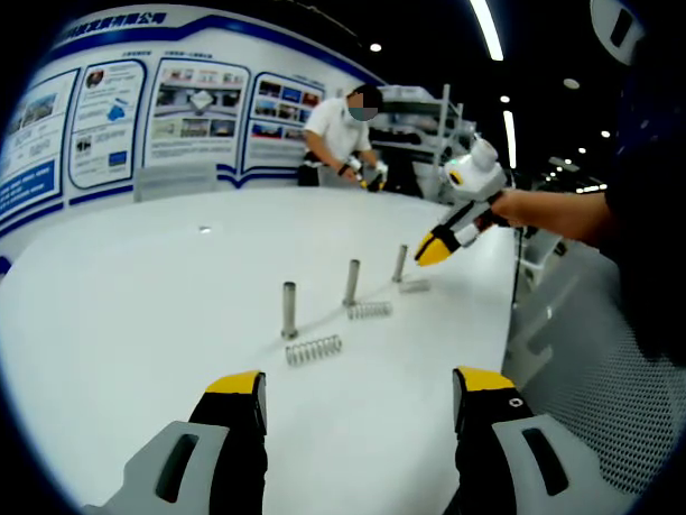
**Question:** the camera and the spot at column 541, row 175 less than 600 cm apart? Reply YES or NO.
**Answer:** YES.

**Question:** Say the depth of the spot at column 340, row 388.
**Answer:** Approx. 17.5 cm.

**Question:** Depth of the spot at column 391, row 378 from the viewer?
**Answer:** Approx. 19.0 cm.

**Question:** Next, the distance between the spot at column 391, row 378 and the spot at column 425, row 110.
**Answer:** Approx. 256.1 cm.

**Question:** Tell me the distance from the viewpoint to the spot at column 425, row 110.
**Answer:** Approx. 200.2 cm.

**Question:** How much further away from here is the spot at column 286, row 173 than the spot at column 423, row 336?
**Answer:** Approx. 228.9 cm.

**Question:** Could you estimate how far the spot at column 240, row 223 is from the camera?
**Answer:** Approx. 55.2 cm.

